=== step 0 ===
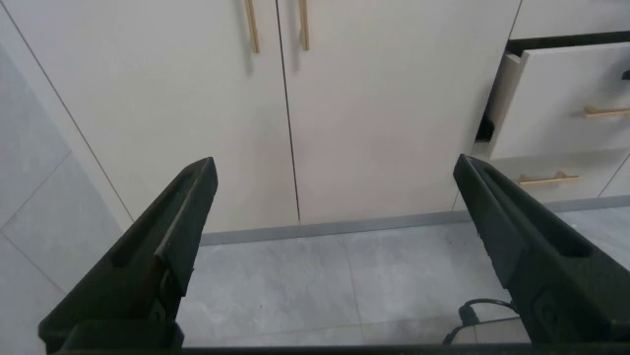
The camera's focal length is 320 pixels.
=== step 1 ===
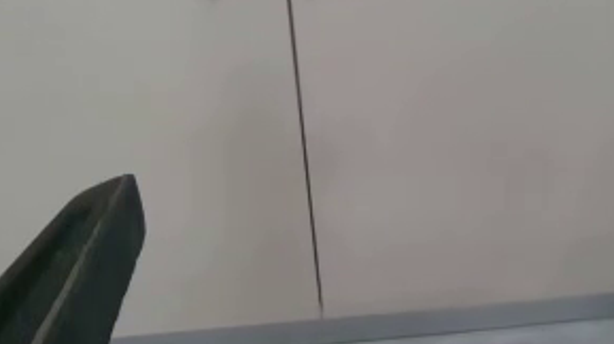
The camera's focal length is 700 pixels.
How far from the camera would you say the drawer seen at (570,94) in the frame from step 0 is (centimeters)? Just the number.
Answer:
66.7
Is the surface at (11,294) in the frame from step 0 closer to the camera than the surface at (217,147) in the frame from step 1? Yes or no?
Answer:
Yes
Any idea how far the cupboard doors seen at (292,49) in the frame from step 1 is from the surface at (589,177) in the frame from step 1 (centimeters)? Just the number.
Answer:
35.7
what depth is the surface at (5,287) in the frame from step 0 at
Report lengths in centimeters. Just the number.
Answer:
44.4
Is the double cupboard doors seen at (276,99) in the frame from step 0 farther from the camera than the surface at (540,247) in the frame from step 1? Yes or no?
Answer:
No
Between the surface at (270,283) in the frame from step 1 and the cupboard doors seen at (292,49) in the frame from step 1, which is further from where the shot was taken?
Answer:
surface at (270,283) in the frame from step 1
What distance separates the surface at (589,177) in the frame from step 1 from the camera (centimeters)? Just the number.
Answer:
73.3
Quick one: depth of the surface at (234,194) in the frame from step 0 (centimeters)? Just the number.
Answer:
76.1
